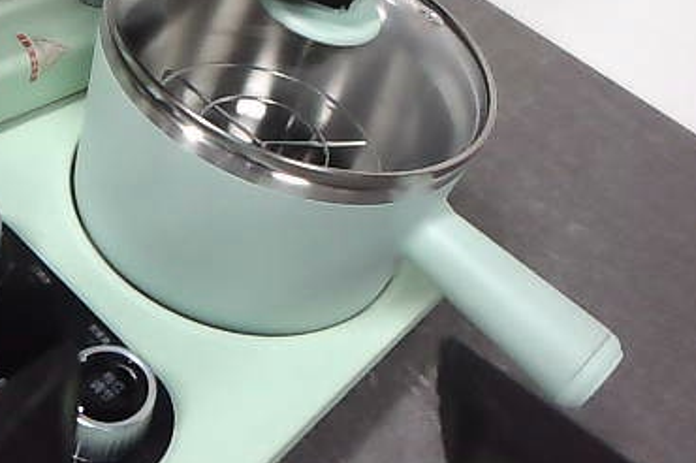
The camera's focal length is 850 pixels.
Q1. Where in the image do you see a pot, and how far from the camera (in cm)? If it isn't there, say none.
A1. <243, 228>, 29.4 centimeters

